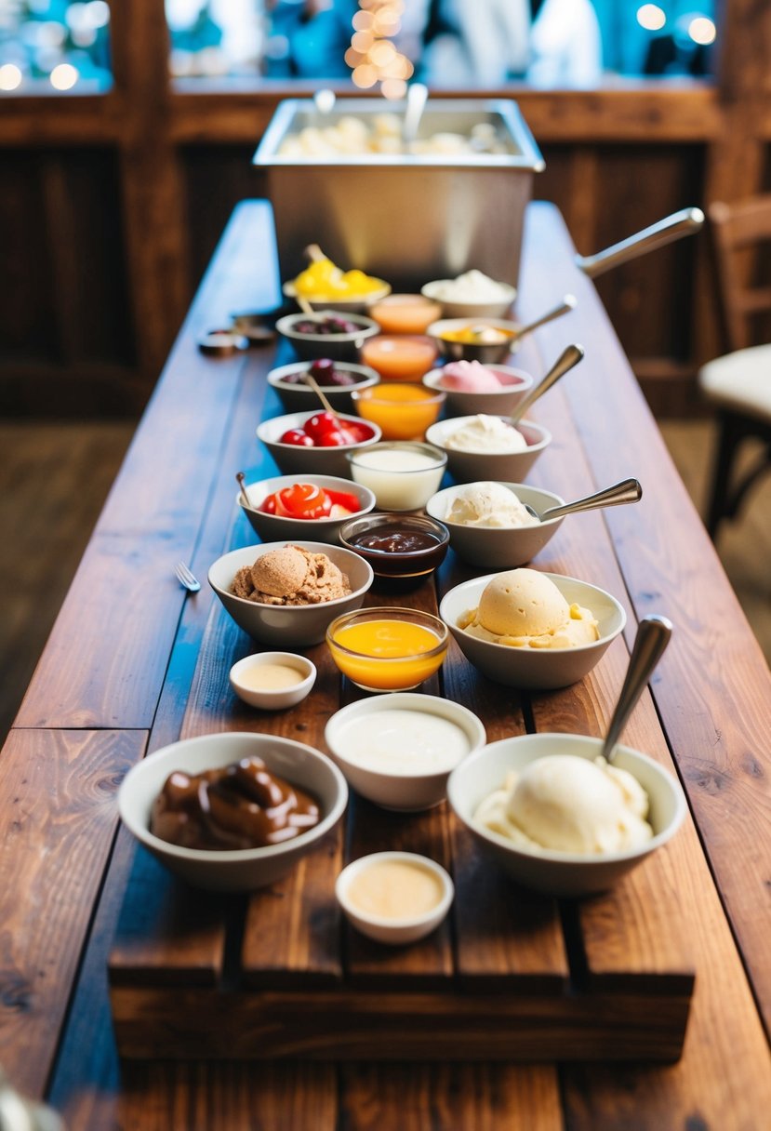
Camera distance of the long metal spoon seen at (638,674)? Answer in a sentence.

The depth is 108.4cm.

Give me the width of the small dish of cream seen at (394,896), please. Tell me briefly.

6.5cm wide.

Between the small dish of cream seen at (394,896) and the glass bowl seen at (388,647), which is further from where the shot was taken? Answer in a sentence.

The glass bowl is further.

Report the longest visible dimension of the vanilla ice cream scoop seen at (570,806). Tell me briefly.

Best guess, 9.3cm.

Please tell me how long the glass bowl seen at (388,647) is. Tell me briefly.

around 7.9cm

